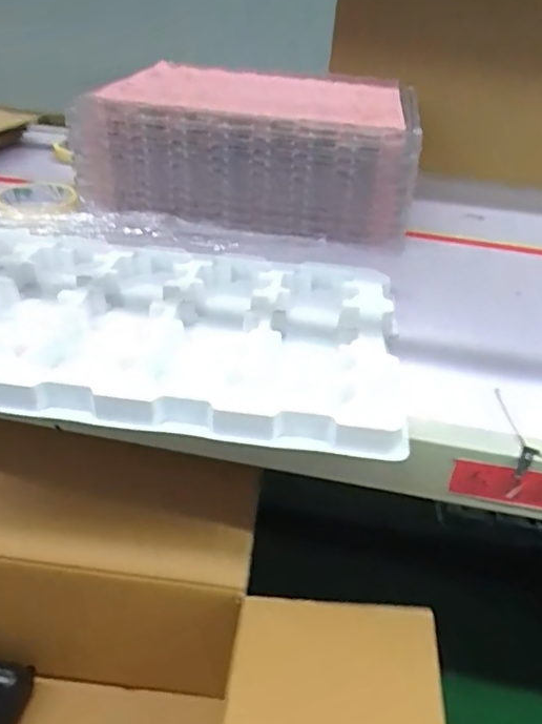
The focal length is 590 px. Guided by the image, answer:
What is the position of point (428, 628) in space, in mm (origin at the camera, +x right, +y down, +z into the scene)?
(124, 210, 466)

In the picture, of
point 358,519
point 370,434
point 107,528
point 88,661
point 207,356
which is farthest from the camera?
point 358,519

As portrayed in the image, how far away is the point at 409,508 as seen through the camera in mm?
863

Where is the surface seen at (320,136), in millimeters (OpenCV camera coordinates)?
(49, -223, 589)

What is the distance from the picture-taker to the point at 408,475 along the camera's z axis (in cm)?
40.3

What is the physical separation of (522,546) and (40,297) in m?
0.746

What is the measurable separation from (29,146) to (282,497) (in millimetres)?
653

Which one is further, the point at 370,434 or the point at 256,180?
the point at 256,180

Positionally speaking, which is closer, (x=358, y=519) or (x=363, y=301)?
(x=363, y=301)

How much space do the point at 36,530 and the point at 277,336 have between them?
29.7cm

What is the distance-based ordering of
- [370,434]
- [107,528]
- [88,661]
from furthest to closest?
[88,661]
[107,528]
[370,434]

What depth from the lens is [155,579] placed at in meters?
0.514

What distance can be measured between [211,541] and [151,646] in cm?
13.7

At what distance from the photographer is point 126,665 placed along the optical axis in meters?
0.606

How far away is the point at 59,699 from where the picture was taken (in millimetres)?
629

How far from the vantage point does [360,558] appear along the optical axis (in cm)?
91.4

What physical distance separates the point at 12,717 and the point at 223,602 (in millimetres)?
265

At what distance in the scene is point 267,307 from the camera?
48.3 cm

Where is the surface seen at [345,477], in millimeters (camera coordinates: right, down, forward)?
(52, 80, 413)

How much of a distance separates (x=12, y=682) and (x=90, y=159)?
54.0 cm

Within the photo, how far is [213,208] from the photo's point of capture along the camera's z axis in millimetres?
661

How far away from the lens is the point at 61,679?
2.067 feet

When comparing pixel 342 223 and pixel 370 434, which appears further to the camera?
pixel 342 223
